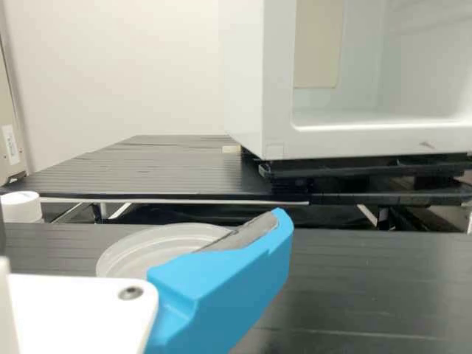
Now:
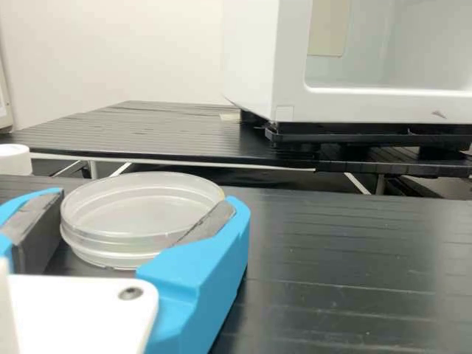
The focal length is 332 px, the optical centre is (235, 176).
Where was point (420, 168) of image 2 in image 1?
[411, 198]
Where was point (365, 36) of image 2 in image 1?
[357, 68]
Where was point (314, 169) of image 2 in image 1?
[308, 203]
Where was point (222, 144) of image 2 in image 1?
[222, 179]
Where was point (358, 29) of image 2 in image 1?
[349, 62]
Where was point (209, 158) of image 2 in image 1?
[208, 195]
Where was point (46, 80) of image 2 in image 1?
[60, 119]
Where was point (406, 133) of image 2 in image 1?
[396, 165]
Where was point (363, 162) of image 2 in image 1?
[354, 194]
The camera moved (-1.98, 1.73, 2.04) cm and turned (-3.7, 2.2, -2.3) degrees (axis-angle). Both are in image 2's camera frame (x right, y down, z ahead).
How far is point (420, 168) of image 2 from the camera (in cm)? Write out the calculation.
Same point in image 1: (411, 198)
Lens distortion: small
With the camera's turn undone = (411, 198) rotated by (3.7, -2.2, 2.3) degrees = (394, 183)
Shift in x = 394 − 420 = -26 px
Pixels from centre = 394 − 235 = 159 px
Depth = (focal length × move right − pixels from centre × move ahead) ÷ shift = (332 × (-1.98) − 159 × 2.04) ÷ (-26) = (-657.36 − 324.36) ÷ (-26) = -981.72 ÷ (-26) = 37.8 cm
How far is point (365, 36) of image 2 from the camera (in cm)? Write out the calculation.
Same point in image 1: (357, 68)
Lens distortion: small
With the camera's turn undone = (357, 68) rotated by (3.7, -2.2, 2.3) degrees = (350, 50)
Shift in x = 350 − 365 = -15 px
Pixels from centre = 350 − 235 = 115 px
Depth = (focal length × move right − pixels from centre × move ahead) ÷ shift = (332 × (-1.98) − 115 × 2.04) ÷ (-15) = (-657.36 − 234.6) ÷ (-15) = -891.96 ÷ (-15) = 59.5 cm
